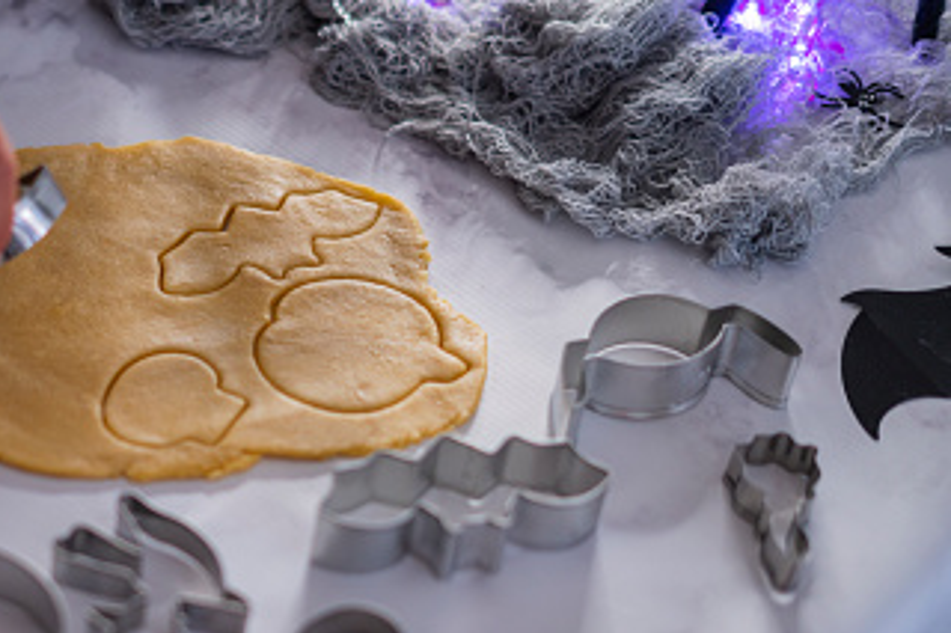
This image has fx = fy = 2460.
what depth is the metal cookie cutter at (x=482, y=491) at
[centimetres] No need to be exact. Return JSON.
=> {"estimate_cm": 77}
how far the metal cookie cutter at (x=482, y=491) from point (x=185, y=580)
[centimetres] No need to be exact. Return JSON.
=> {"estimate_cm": 10}
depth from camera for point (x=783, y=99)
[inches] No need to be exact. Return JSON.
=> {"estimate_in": 36}
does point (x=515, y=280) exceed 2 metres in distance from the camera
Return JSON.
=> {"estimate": false}
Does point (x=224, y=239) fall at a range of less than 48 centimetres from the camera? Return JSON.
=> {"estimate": false}
